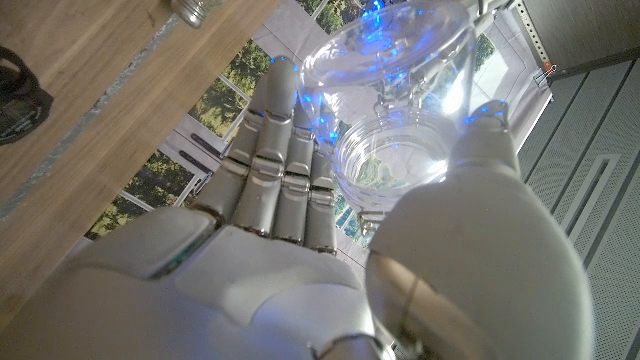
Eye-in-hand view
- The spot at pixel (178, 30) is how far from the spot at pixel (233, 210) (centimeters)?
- Roughly 34.4 cm.
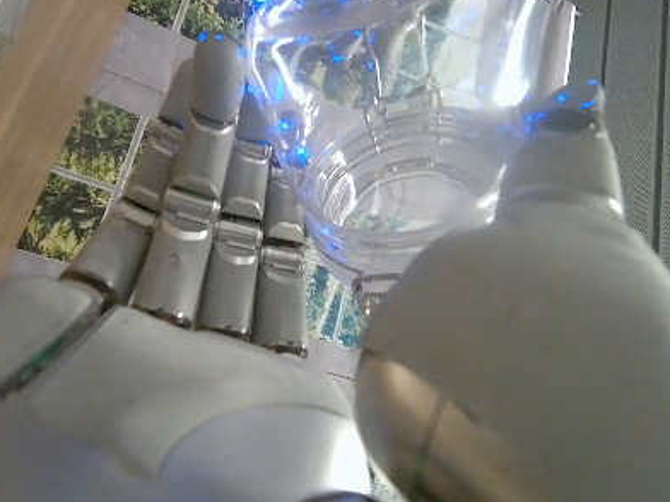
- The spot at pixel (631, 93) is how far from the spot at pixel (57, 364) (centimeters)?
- Roughly 179.3 cm.
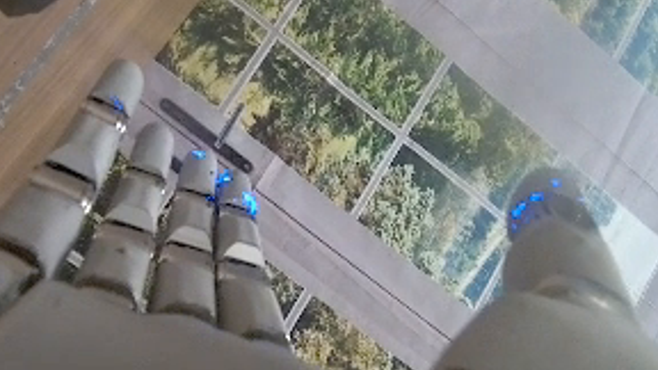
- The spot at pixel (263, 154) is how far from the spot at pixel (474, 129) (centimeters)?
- Roughly 28.3 cm.
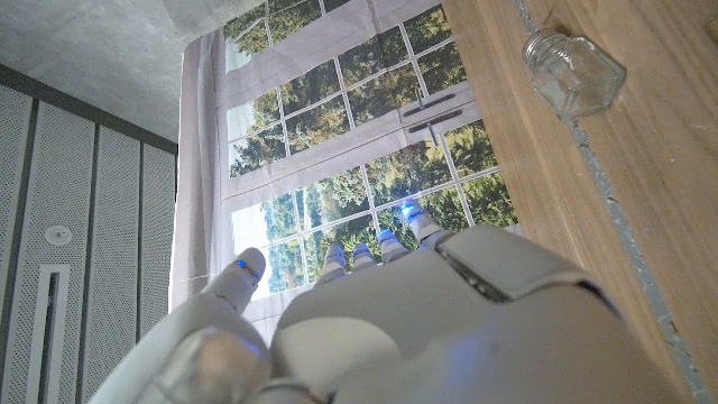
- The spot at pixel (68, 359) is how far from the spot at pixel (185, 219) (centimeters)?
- Roughly 79.2 cm.
